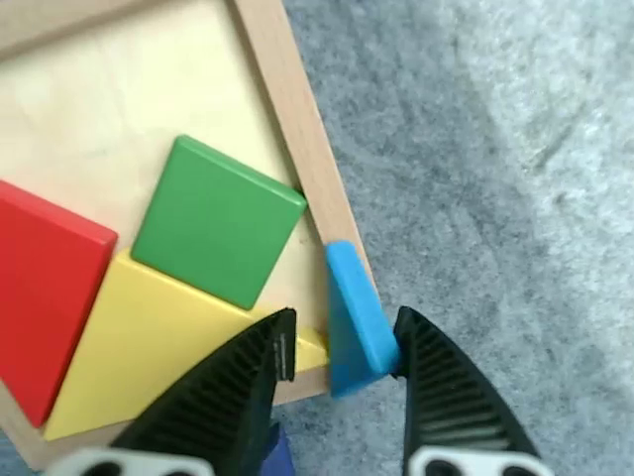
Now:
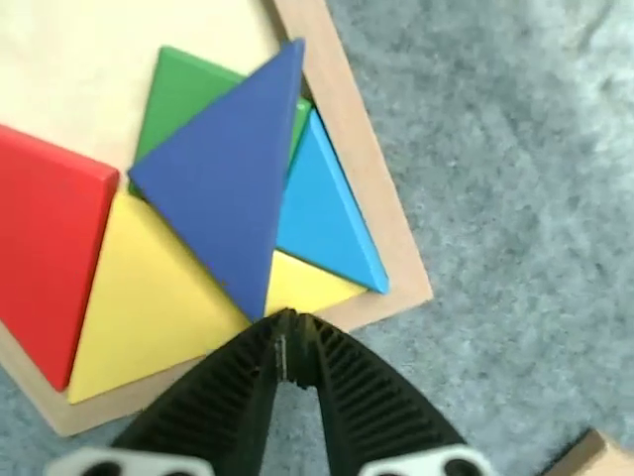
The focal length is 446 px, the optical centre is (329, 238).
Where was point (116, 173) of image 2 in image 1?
[115, 236]
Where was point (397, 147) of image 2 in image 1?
[376, 235]
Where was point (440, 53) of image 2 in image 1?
[419, 160]
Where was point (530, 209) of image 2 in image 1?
[490, 298]
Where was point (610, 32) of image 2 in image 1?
[564, 157]
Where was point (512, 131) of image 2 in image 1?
[478, 231]
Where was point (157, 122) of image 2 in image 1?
[161, 200]
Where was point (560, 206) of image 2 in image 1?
[516, 297]
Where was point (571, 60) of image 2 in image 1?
[529, 177]
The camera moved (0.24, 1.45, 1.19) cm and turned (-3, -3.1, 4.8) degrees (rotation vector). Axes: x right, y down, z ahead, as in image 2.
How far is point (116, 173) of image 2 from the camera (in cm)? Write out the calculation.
Same point in image 1: (115, 236)
Lens distortion: small
With the camera's turn undone = (115, 236) rotated by (3, 3.1, -4.8) degrees = (143, 229)
Shift in y = 229 - 173 = 56 px
Pixels from centre = 229 - 238 = -9 px
Depth = (focal length * move down - pixels from centre * move ahead) / shift = (446 * 1.45 - (-9) * 1.19) / 56 = (646.7 - (-10.71)) / 56 = 657.41 / 56 = 11.7 cm
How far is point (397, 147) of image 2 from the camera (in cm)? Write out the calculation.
Same point in image 1: (376, 235)
Lens distortion: small
With the camera's turn undone = (376, 235) rotated by (3, 3.1, -4.8) degrees = (399, 207)
Shift in y = 207 - 147 = 60 px
Pixels from centre = 207 - 238 = -31 px
Depth = (focal length * move down - pixels from centre * move ahead) / shift = (446 * 1.45 - (-31) * 1.19) / 60 = (646.7 - (-36.89)) / 60 = 683.59 / 60 = 11.4 cm
